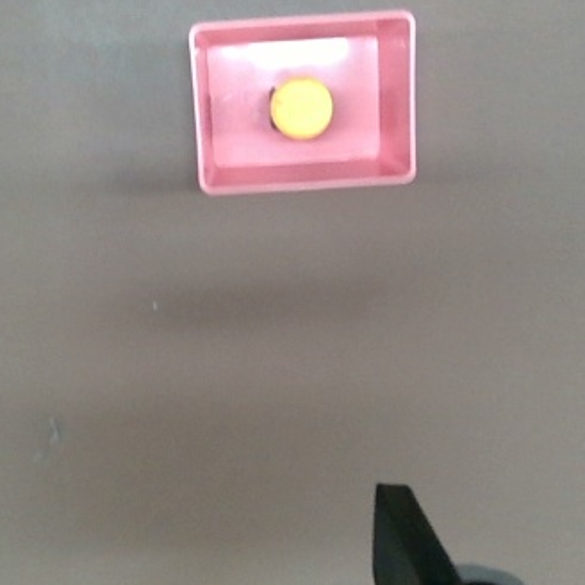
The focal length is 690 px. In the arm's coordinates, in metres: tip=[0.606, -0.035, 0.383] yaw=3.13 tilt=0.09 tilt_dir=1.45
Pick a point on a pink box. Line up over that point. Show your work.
Pink box: pixel (359, 52)
Spot straight below the gripper: (209, 227)
Offset right in the image ≈ 0.112 m
Offset up in the image ≈ 0.131 m
Image right, in the arm's axes = (cos(yaw), sin(yaw)) = (cos(3.13), sin(3.13)) = (-1.000, 0.012)
Image up, in the arm's axes = (-sin(yaw), cos(yaw)) = (-0.012, -1.000)
Move = offset right · image right + offset up · image up = 0.112 · (-1.000, 0.012) + 0.131 · (-0.012, -1.000) = (-0.114, -0.130) m
New position = tip + move = (0.606, -0.035) + (-0.114, -0.130) = (0.492, -0.165) m
Length of the move = √((-0.114)² + (-0.130)²) = 0.173 m
Already lined up (within 0.02 m)? 0.173 ≥ 0.02, so no
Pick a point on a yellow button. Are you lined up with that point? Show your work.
Yellow button: pixel (300, 104)
Spot straight below the gripper: (209, 227)
Offset right in the image ≈ 0.061 m
Offset up in the image ≈ 0.093 m
Image right, in the arm's axes = (cos(yaw), sin(yaw)) = (cos(3.13), sin(3.13)) = (-1.000, 0.012)
Image up, in the arm's axes = (-sin(yaw), cos(yaw)) = (-0.012, -1.000)
Move = offset right · image right + offset up · image up = 0.061 · (-1.000, 0.012) + 0.093 · (-0.012, -1.000) = (-0.062, -0.092) m
New position = tip + move = (0.606, -0.035) + (-0.062, -0.092) = (0.544, -0.127) m
Length of the move = √((-0.062)² + (-0.092)²) = 0.111 m
Lined up (within 0.02 m)? 0.111 ≥ 0.02, so no
